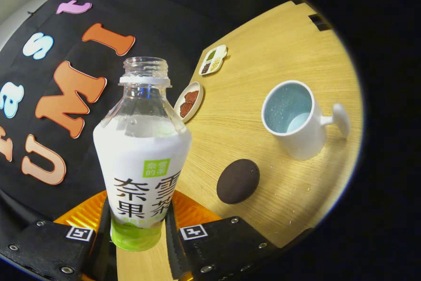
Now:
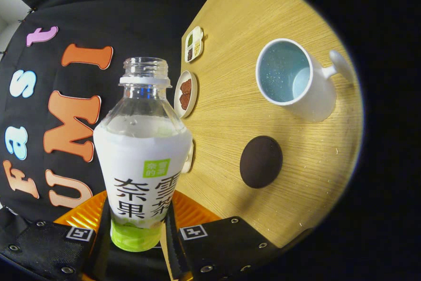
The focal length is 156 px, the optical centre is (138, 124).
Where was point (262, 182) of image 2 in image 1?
[233, 199]
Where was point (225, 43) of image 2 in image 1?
[244, 69]
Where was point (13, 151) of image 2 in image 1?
[3, 106]
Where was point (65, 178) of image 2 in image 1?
[44, 147]
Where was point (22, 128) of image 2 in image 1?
[20, 87]
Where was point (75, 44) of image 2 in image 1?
[101, 25]
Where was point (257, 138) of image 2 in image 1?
[241, 160]
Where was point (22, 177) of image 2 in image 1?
[2, 136]
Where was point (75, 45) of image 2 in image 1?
[101, 26]
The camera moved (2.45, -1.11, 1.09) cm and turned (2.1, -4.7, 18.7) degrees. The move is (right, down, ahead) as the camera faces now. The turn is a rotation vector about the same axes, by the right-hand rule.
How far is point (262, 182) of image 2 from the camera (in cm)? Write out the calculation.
Match in image 1: (233, 199)
Lens distortion: too large to triangulate
Depth ≈ 16.2 cm
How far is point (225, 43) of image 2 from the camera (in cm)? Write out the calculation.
Match in image 1: (244, 69)
Lens distortion: too large to triangulate
Depth ≈ 33.7 cm
